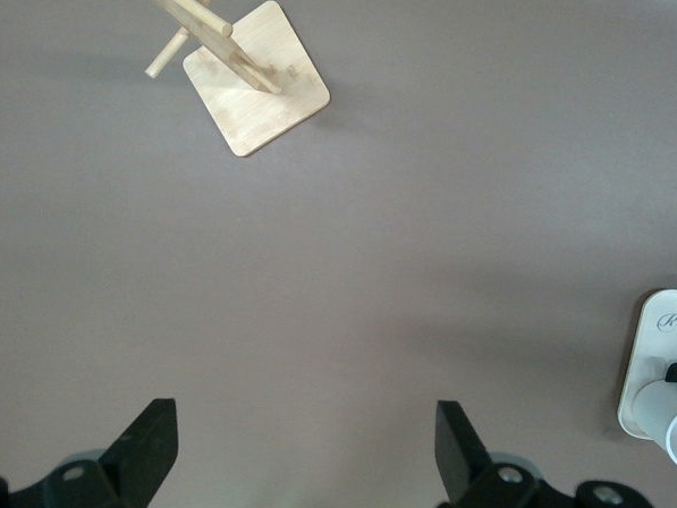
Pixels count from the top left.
Along the viewing direction, how far away is the point at (24, 293), in cm?
Answer: 69.8
I'd like the distance from the camera to the point at (43, 59). In cm, please.
Answer: 65.0
The point at (169, 360) — depth, in cm?
Answer: 69.0
The point at (315, 185): more than 50 cm from the lens or not?
Answer: Yep
